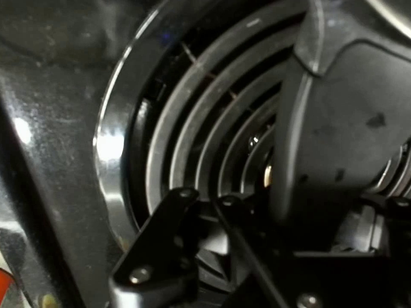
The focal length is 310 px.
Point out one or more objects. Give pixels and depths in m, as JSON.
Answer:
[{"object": "grey handle", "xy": [355, 116], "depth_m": 0.088}]

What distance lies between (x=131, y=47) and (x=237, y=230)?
83 mm

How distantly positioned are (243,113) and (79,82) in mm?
70

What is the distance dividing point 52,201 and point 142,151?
0.05 metres

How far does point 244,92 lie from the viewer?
0.444ft

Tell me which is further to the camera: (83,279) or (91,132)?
(83,279)

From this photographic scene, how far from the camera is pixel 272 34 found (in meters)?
0.13

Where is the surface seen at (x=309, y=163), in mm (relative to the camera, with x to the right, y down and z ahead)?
(33, 3, 97)

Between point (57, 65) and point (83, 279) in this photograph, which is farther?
point (83, 279)

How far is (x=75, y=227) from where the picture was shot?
6.60 inches

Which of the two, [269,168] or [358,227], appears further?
[269,168]

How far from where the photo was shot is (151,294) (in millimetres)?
83

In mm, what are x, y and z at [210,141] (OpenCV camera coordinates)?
(2, -6, 145)

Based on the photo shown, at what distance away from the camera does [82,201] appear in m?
0.16

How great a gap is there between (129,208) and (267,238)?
8.9 centimetres

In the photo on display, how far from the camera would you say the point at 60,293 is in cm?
18.1

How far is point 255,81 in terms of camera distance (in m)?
0.14

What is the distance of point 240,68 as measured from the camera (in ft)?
0.43
